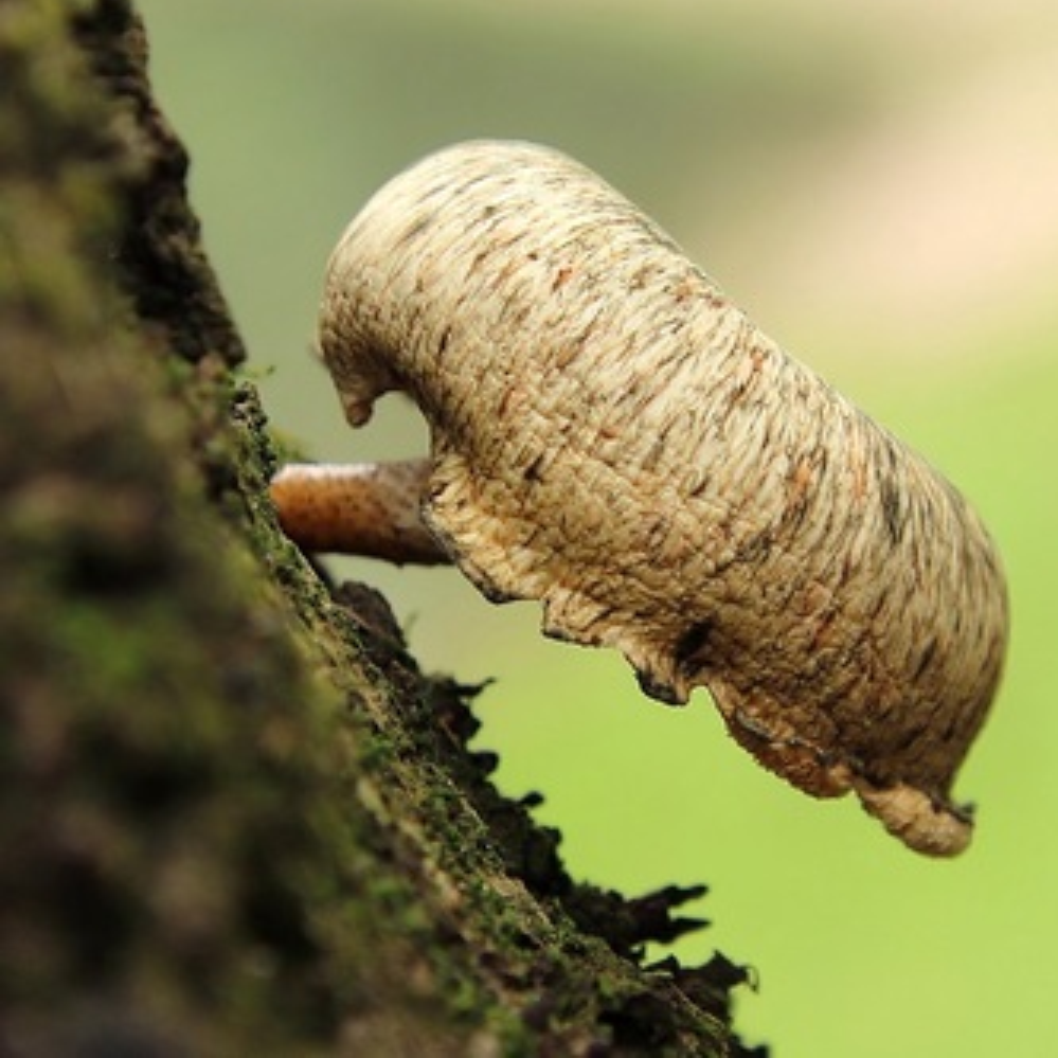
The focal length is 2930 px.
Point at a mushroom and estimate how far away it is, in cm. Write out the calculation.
Position in the image: (656, 481)
Edges: (351, 227), (973, 735)
Size in pixels = sqrt((973 - 351)^2 + (735 - 227)^2) = 803 px
Physical size: about 3.8 cm
Distance = focal length * physical size / size in pixels = 2930 * 3.8 / 803 = 13.9 cm
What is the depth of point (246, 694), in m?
0.10
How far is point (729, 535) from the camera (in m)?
0.14
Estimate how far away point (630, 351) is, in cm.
13.5
